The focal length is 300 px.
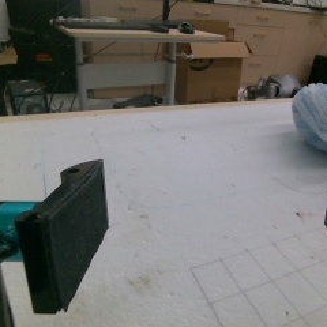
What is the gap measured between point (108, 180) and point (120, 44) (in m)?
2.32

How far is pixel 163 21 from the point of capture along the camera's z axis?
1.65m

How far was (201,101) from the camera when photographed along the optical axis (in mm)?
2546

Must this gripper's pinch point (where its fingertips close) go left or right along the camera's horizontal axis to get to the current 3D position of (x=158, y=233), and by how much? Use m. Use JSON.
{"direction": "left", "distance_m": 0.022}

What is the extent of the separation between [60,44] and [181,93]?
1.03 metres

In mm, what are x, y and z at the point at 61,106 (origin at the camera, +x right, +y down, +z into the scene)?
(-716, -402, 2168)

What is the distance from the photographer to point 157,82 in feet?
6.68

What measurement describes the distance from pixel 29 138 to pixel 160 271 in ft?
0.73

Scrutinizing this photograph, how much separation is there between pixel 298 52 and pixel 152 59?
1.59m

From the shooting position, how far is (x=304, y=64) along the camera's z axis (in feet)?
9.91

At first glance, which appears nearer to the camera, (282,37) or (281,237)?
(281,237)

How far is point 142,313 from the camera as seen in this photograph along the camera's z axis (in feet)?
0.48

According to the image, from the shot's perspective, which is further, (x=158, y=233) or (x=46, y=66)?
(x=46, y=66)

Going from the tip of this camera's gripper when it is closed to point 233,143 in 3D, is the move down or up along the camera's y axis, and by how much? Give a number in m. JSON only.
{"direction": "up", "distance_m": 0.030}

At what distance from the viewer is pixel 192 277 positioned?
0.541 feet

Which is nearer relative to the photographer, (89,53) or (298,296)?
(298,296)

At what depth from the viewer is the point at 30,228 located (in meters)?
0.07

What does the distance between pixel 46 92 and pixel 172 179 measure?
2549 mm

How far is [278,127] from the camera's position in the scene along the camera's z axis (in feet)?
1.23

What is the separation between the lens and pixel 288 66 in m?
2.96

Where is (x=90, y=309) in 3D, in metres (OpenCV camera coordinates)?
(-0.035, 0.071, 0.147)

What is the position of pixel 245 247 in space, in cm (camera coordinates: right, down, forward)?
(5.3, 5.4, 18.6)

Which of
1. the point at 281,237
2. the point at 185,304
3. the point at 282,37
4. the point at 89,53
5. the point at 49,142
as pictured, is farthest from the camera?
the point at 282,37

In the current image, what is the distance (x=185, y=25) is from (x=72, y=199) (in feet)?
5.56

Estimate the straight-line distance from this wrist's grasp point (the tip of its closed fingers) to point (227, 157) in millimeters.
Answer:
189

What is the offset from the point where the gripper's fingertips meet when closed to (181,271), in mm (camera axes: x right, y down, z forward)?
(-8, 54, 56)

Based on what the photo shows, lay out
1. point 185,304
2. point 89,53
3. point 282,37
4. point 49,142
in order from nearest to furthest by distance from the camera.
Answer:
1. point 185,304
2. point 49,142
3. point 89,53
4. point 282,37
